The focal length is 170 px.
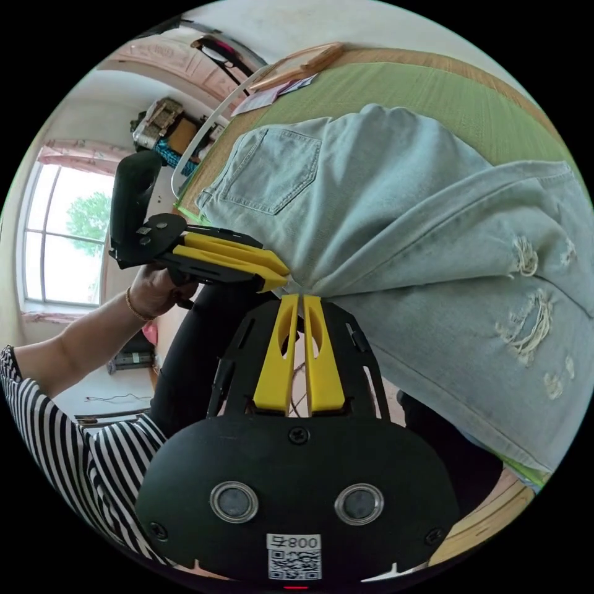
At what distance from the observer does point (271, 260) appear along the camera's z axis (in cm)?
14.5

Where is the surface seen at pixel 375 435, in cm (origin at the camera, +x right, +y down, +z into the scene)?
(2.5, 4.3, 4.4)

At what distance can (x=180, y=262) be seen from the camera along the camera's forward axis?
116 millimetres

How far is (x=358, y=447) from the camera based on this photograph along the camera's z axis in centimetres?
4.1

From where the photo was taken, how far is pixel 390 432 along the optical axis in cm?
4.4

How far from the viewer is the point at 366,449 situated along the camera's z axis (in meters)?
0.040

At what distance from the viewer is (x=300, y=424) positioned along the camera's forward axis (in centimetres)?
4.8

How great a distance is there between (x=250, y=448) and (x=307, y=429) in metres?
0.019

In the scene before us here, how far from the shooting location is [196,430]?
0.139 ft

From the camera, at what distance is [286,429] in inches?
1.83

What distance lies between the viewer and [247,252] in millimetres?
142

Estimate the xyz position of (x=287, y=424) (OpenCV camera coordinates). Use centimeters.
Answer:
(-0.4, 3.9, 4.8)

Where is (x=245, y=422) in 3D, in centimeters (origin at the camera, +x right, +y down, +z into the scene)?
(-1.8, 3.9, 4.7)
